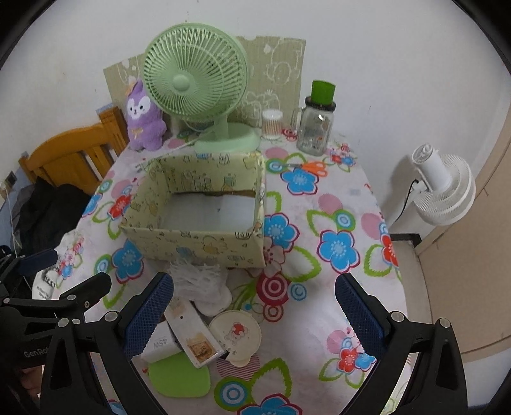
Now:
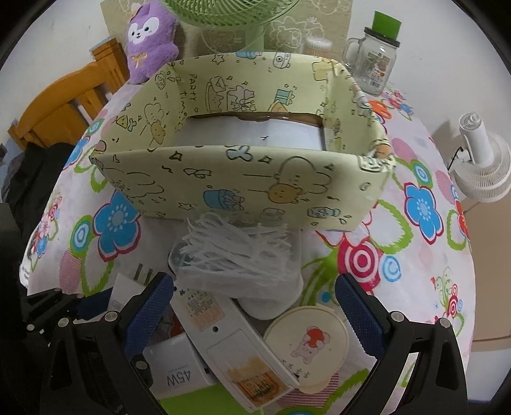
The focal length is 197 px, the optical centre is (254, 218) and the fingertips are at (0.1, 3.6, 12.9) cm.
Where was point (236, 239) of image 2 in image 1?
[192, 271]
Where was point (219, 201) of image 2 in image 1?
[184, 252]
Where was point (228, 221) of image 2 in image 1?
[190, 262]
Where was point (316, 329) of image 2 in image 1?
[239, 324]
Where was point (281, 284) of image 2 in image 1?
[212, 294]
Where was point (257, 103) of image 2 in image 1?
[213, 186]
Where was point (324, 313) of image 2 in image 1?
[244, 315]
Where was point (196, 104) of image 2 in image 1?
[176, 185]
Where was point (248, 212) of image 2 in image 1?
[199, 257]
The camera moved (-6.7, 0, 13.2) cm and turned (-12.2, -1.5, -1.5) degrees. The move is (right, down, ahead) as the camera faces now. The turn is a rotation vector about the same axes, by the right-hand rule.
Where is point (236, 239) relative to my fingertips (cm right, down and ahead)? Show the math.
In image 1: (192, 271)
Lens distortion: too large to triangulate
Depth by eye ≈ 13.4 cm
Right of the camera = (x − centre x) × depth ÷ focal length = (236 − 254) × 13.4 ÷ 197 = -1.2 cm
Down from the camera = (y − centre y) × depth ÷ focal length = (239 − 218) × 13.4 ÷ 197 = 1.4 cm
From the fingertips = (right, down, depth) − fingertips = (-1.2, 1.4, 13.4) − (0.1, 3.6, 12.9) = (-1.3, -2.2, 0.5) cm
Would the fingertips close on that exact spot? no
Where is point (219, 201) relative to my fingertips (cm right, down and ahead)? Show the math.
In image 1: (184, 252)
Lens distortion: too large to triangulate
Depth by eye ≈ 13.3 cm
Right of the camera = (x − centre x) × depth ÷ focal length = (219 − 254) × 13.3 ÷ 197 = -2.4 cm
Down from the camera = (y − centre y) × depth ÷ focal length = (201 − 218) × 13.3 ÷ 197 = -1.1 cm
From the fingertips = (right, down, depth) − fingertips = (-2.4, -1.1, 13.3) − (0.1, 3.6, 12.9) = (-2.5, -4.7, 0.4) cm
Would the fingertips close on that exact spot? no
